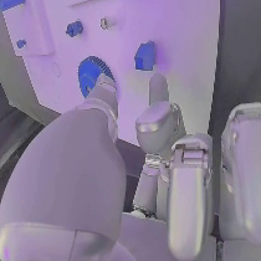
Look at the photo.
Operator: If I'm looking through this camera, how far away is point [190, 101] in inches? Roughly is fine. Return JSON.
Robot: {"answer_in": 6}
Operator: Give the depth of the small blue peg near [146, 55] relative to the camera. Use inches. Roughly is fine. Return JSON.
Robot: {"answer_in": 5}
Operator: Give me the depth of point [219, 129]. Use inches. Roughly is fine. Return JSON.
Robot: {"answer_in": 6}
